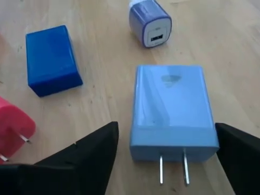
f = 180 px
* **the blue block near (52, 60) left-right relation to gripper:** left
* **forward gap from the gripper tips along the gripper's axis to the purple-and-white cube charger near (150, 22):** 58mm
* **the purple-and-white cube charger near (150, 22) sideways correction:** left by 9mm
